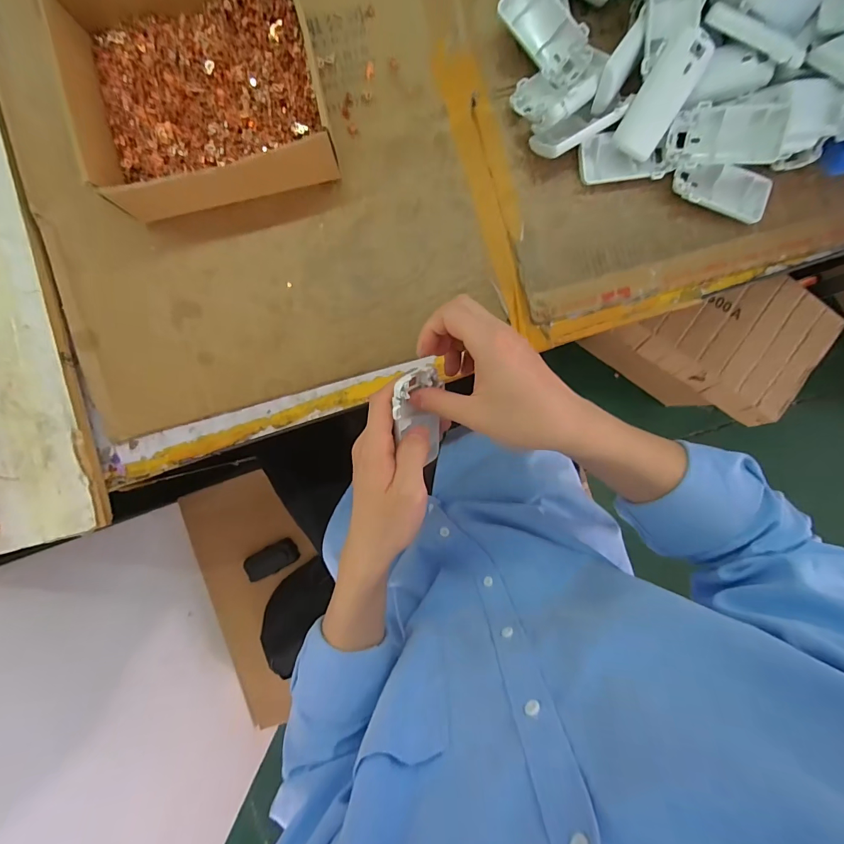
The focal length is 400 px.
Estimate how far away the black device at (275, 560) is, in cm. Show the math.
Edge pixels: (245, 573), (297, 546)
Physical span ≈ 12.0 cm
Apparent span = √((297 − 245)² + (573 − 546)²) = 59 px
Depth = focal length × physical span / apparent span = 400 × 12.0 / 59 = 81.4 cm
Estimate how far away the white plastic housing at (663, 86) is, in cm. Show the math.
Edge pixels: (703, 29), (626, 154)
Physical span ≈ 13.4 cm
Apparent span = √((703 − 626)² + (154 − 29)²) = 147 px
Depth = focal length × physical span / apparent span = 400 × 13.4 / 147 = 36.5 cm
